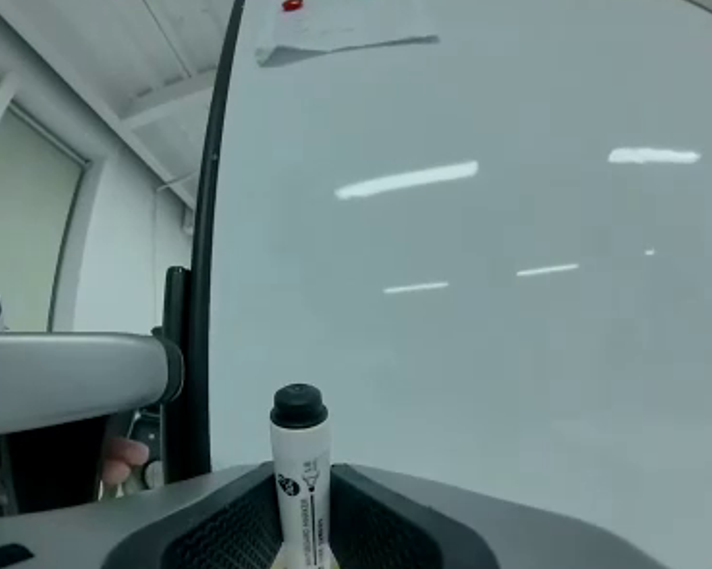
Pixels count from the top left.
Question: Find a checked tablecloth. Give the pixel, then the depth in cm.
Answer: no checked tablecloth in view

Question: What's the depth to pixel (238,64)? (in cm) Leave out the unit.
Answer: 29.7

Question: What is the depth value of the marker? (in cm) Leave out the unit.
Answer: 8.4

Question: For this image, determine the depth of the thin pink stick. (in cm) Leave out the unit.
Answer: thin pink stick not found

